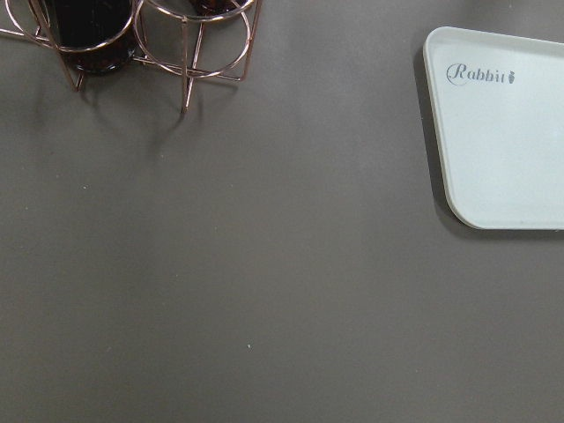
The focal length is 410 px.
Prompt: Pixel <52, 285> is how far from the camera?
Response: Close to 29.7 cm.

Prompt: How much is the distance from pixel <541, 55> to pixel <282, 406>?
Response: My estimate is 47.4 cm.

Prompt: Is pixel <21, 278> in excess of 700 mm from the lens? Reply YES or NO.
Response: NO

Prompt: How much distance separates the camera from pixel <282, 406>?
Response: Depth: 31.0 cm.

